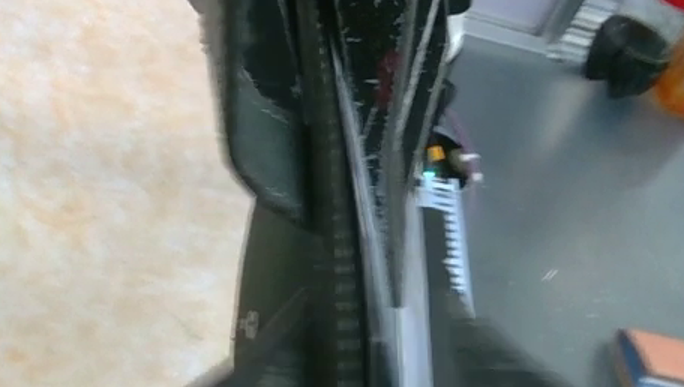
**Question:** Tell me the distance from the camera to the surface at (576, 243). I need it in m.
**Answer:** 0.669 meters

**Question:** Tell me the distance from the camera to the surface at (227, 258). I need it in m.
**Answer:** 0.562 meters

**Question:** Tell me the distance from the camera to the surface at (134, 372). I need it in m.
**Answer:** 0.479 meters

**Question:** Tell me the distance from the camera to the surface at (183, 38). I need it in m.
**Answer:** 0.735 meters

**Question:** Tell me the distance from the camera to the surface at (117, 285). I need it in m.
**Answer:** 0.521 meters

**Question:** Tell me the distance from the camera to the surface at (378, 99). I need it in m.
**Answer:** 0.128 meters

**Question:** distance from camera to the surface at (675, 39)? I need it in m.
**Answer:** 0.833 meters

